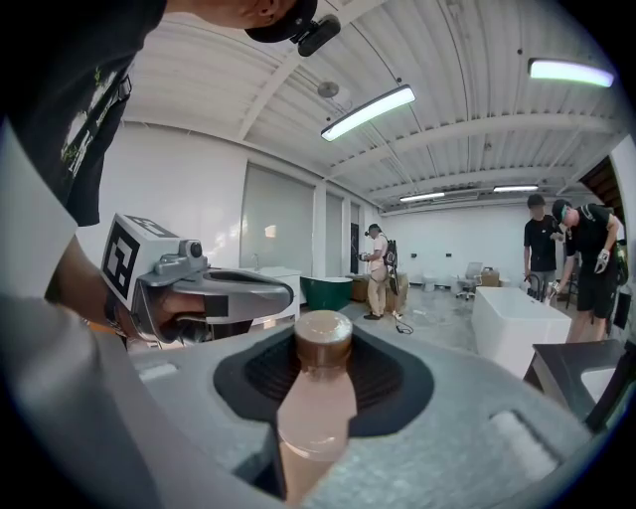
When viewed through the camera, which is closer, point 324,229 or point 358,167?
point 358,167

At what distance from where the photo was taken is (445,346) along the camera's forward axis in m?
1.313

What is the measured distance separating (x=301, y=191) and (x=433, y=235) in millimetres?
4429

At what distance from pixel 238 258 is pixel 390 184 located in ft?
13.452

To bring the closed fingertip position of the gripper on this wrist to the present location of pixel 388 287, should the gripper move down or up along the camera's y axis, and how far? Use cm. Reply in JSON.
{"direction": "down", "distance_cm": 65.2}

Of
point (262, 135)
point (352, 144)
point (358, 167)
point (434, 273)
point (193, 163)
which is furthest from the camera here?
point (434, 273)

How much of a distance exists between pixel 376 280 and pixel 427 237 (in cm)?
362.9

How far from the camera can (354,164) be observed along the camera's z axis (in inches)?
107.12

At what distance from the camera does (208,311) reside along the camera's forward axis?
102 millimetres

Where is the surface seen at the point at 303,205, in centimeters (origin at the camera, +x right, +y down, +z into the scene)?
(-39.1, -99.2, 319.9)

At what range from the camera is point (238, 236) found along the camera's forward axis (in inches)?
83.59

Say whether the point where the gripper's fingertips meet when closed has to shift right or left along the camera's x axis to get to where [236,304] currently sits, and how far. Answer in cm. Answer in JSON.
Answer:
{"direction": "left", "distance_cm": 6.5}

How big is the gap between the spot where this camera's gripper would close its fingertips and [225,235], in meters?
2.360

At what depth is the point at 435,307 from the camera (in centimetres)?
263.1

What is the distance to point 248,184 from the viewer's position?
2.332m

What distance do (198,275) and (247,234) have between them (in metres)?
2.511

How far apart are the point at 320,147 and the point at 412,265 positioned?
4734mm

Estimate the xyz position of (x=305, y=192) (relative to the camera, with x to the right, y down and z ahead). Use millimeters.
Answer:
(-356, -1304, 3229)

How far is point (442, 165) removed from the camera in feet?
8.157

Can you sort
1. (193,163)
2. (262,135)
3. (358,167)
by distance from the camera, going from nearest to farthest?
(193,163)
(262,135)
(358,167)

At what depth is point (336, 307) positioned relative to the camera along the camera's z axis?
2763 millimetres

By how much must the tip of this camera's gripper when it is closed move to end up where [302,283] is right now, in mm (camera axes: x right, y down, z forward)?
(-339, 560, 2592)

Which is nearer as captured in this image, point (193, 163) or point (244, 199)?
point (193, 163)

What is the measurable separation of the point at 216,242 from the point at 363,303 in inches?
119.59

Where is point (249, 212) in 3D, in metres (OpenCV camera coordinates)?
(-1.216, -0.651, 2.372)

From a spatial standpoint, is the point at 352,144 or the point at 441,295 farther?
the point at 441,295

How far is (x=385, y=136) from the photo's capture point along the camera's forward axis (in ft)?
6.700
